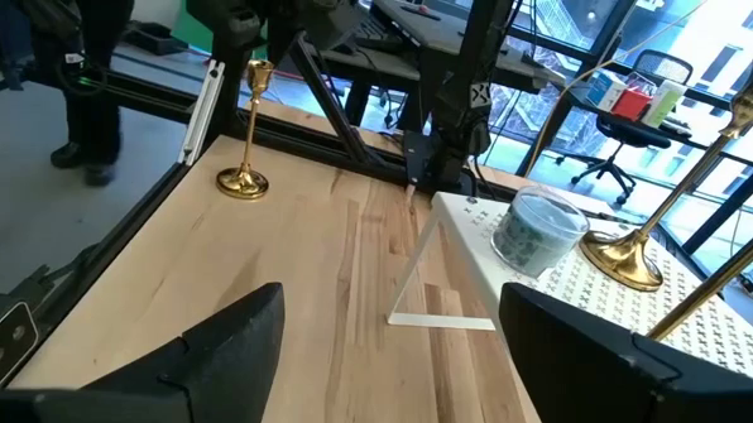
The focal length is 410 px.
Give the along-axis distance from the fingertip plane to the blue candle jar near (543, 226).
0.152 m from the fingertips.
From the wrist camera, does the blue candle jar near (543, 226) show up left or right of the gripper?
The blue candle jar near (543, 226)? right.
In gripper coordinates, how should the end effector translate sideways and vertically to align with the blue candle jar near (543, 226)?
Move 0.107 m to the right and 0.036 m down.
